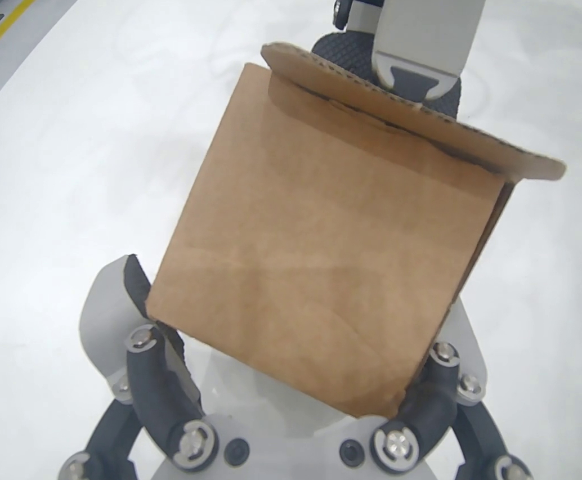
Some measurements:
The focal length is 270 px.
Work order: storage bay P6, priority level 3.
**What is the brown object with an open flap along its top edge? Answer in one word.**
Box

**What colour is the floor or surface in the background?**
White

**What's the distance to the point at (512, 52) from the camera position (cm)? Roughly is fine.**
25

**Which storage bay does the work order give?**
The work order gives storage bay P6.

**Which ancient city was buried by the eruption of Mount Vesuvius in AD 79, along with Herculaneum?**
Pompeii was buried along with Herculaneum in that eruption.

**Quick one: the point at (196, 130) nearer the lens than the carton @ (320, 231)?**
No.

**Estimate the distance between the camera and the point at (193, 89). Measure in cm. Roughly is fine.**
22

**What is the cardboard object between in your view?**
It is between the fingers of your gripper.

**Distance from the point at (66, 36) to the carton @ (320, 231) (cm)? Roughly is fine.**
33

